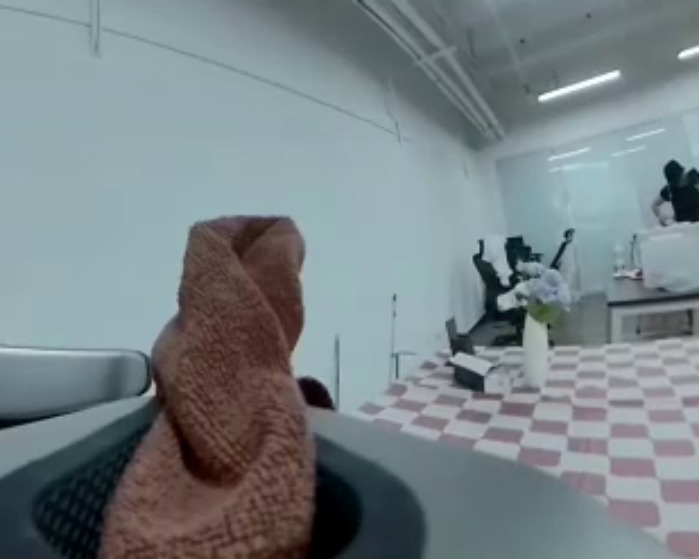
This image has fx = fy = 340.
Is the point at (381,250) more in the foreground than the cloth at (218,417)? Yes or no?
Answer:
no
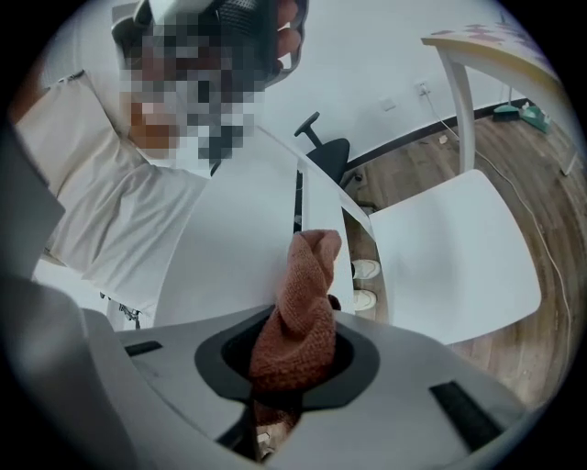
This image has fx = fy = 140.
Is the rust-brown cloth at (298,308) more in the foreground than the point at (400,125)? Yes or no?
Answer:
yes
